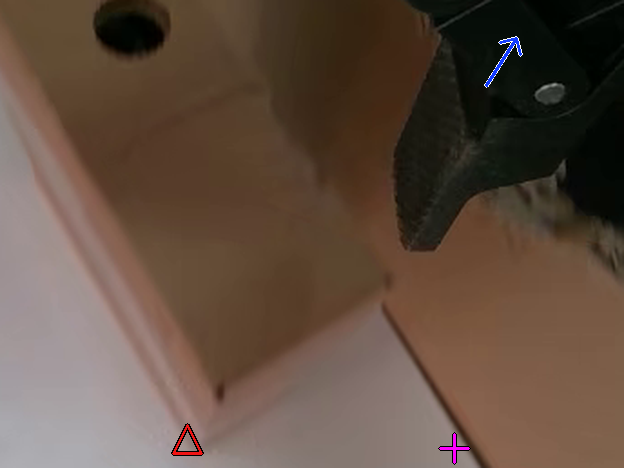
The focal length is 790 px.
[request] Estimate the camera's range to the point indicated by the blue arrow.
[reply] 99 mm
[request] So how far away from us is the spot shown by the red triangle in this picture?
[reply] 249 mm
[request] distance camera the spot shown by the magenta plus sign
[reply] 257 mm
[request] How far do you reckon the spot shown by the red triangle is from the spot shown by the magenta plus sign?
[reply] 85 mm
